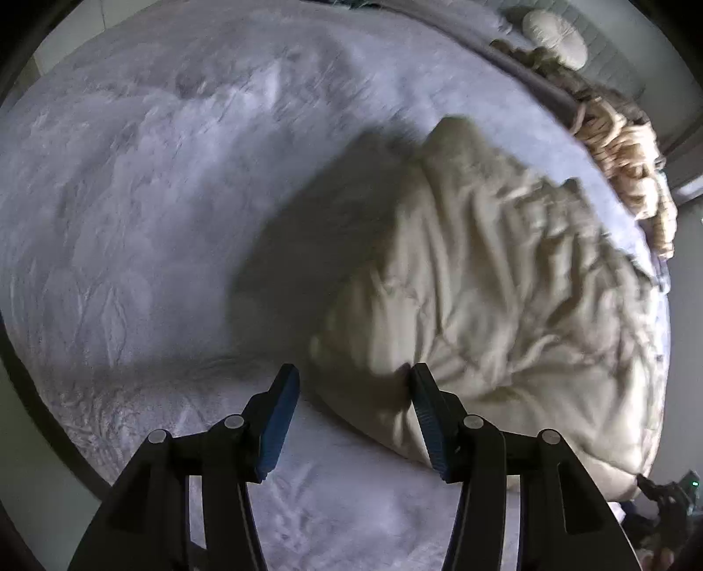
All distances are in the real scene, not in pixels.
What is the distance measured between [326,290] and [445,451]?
11.2cm

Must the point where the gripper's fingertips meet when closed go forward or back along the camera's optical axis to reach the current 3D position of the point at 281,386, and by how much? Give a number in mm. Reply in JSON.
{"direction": "back", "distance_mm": 34}

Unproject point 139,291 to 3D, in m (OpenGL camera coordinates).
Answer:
(-0.124, 0.003, -0.124)

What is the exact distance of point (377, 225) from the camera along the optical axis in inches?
7.19

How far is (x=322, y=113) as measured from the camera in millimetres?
201

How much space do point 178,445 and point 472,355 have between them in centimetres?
13.9

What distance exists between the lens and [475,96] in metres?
0.29

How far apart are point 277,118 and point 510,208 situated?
0.20 metres

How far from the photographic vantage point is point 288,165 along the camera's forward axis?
17.6 centimetres

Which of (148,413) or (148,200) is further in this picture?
(148,200)

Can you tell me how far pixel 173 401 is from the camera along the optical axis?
0.370 ft

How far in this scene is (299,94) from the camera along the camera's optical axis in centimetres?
20.0

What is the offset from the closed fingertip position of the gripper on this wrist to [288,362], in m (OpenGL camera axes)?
(-0.033, 0.000, -0.009)

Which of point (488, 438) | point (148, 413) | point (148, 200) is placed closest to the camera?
point (488, 438)

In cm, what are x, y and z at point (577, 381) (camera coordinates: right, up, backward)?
(15.1, -5.6, -12.8)

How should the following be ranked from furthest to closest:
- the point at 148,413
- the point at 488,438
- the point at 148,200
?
the point at 148,200
the point at 148,413
the point at 488,438

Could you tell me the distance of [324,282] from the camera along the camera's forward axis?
0.524ft

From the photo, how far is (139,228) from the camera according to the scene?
5.22 inches

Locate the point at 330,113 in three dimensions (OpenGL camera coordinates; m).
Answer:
(-0.018, 0.164, -0.202)

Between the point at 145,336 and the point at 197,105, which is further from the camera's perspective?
the point at 197,105

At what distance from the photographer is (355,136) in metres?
0.20

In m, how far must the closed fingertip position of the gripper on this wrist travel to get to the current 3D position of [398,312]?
0.04

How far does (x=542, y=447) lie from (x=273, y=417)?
8.6 cm

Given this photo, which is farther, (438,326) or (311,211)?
(311,211)

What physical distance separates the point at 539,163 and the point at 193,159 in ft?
1.42

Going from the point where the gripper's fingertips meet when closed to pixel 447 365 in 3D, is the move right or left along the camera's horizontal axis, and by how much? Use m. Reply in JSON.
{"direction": "right", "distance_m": 0.050}
